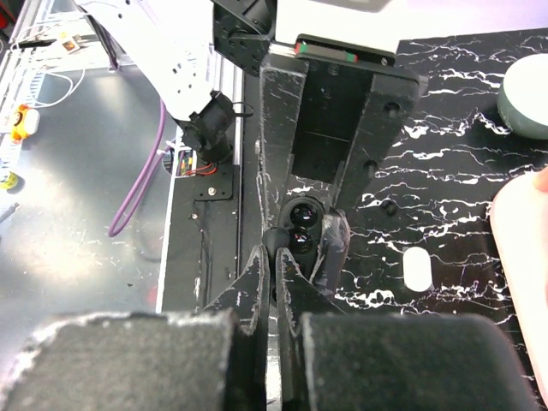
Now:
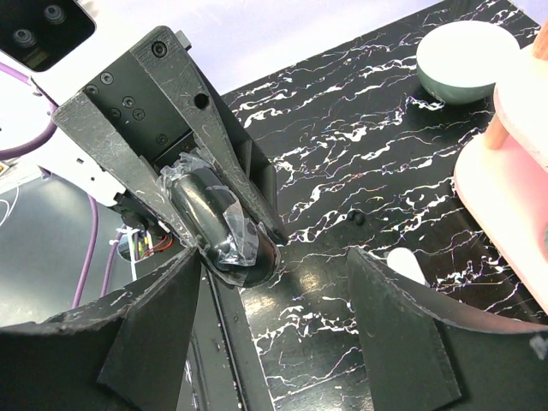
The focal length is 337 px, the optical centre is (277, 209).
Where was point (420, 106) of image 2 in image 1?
[487, 126]
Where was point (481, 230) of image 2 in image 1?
[498, 258]
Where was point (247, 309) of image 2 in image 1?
hidden
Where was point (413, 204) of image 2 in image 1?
[445, 213]
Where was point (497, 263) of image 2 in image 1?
[500, 291]
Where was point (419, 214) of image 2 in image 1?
[447, 224]
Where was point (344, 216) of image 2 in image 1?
[379, 202]
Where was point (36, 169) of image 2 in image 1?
[105, 59]
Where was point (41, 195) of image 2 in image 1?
[104, 85]
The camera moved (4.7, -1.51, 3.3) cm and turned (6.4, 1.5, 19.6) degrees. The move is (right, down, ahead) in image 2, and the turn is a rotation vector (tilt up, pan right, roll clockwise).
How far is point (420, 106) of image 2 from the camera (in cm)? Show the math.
Match in image 1: (487, 126)
Lens distortion: small
Corrected for the turn = (487, 126) rotated by (-6.4, -1.5, -19.6) degrees = (437, 105)
Disparity in x = 437 - 420 = 17 px
Pixels from centre = 437 - 277 = 160 px
Depth = (focal length * move right - pixels from centre * move ahead) / disparity = (337 * 4.7 - 160 * 3.3) / 17 = (1583.9 - 528) / 17 = 1055.9 / 17 = 62.1 cm
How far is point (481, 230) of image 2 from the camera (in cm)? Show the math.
Match in image 1: (498, 258)
Lens distortion: small
Corrected for the turn = (498, 258) rotated by (-6.4, -1.5, -19.6) degrees = (498, 219)
Disparity in x = 498 - 481 = 17 px
Pixels from centre = 498 - 277 = 221 px
Depth = (focal length * move right - pixels from centre * move ahead) / disparity = (337 * 4.7 - 221 * 3.3) / 17 = (1583.9 - 729.3) / 17 = 854.6 / 17 = 50.3 cm
